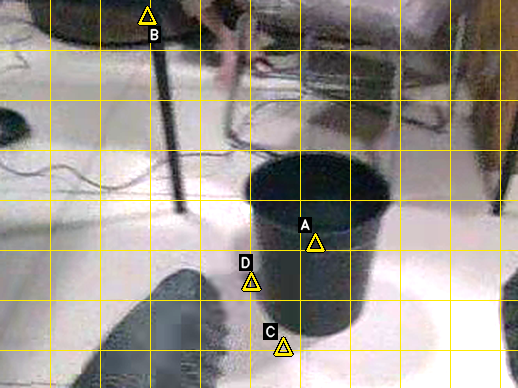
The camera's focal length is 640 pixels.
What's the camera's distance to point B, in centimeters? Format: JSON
{"estimate_cm": 115.6}
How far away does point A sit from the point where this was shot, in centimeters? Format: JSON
{"estimate_cm": 96.1}
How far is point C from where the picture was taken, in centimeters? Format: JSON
{"estimate_cm": 110.1}
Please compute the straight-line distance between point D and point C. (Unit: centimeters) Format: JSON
{"estimate_cm": 17.8}
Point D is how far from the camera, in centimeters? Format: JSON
{"estimate_cm": 124.0}
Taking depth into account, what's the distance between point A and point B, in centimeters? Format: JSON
{"estimate_cm": 51.0}
